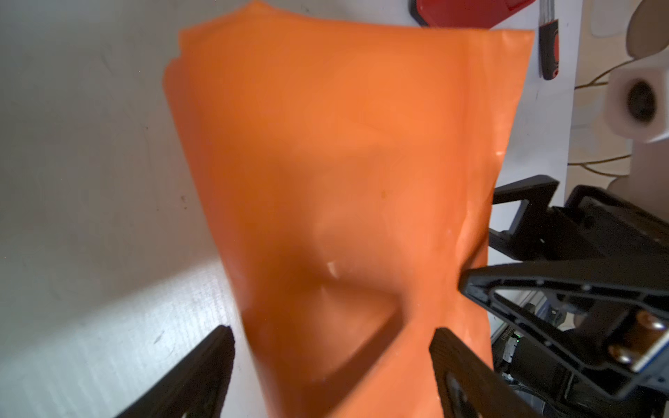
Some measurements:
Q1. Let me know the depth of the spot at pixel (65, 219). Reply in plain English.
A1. The spot at pixel (65, 219) sits about 9.7 cm away.

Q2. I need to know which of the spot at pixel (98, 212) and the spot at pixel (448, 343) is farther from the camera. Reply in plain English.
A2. It would be the spot at pixel (98, 212).

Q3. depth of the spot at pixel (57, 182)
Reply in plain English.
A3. I'd estimate 9.4 cm.

